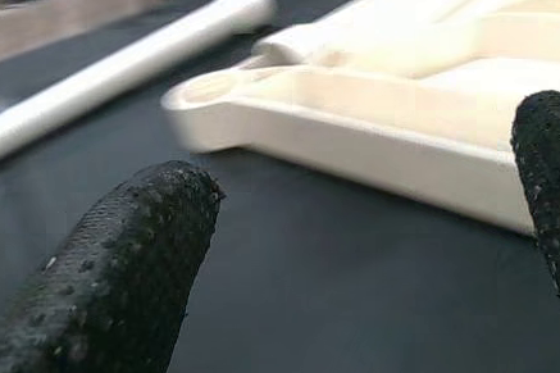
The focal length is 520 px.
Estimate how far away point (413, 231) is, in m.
0.240
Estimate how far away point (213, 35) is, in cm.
52.4
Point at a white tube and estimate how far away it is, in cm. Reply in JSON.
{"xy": [240, 8], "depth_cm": 53.9}
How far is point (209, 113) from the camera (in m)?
0.336
